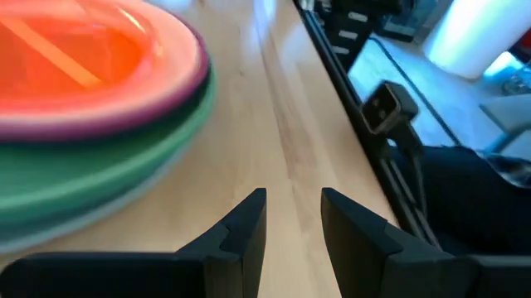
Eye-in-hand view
**Question:** Identify whether the end effector should move up or down in the wrist image to point at the translucent orange plate near 104,59.
**Answer:** Up.

**Question:** The translucent orange plate near 104,59 on the left side of the tool? Answer yes or no.
**Answer:** Yes.

**Question:** How far are the gripper fingertips from the lime plate near 75,165?
**Answer:** 11.9 cm.

